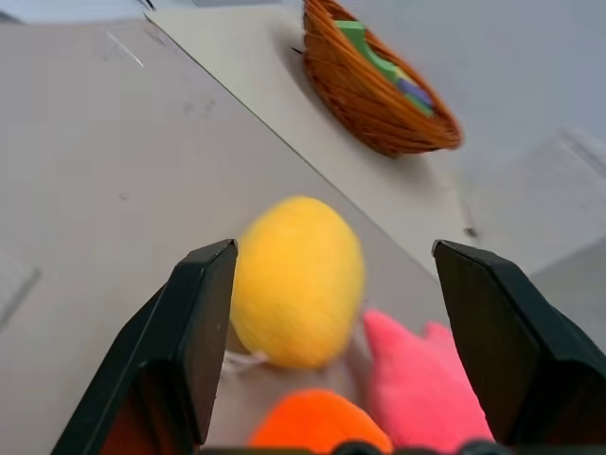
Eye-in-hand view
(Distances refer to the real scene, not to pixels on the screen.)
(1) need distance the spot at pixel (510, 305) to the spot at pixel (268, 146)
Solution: 251 millimetres.
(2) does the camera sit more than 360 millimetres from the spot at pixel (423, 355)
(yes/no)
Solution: No.
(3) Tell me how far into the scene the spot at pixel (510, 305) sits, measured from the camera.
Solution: 68 millimetres.
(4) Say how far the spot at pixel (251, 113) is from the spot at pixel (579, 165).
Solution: 370 millimetres.
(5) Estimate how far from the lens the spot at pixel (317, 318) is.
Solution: 157 millimetres.
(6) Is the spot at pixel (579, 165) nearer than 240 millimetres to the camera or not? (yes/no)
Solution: No.
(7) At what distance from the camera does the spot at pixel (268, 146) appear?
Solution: 297 millimetres.
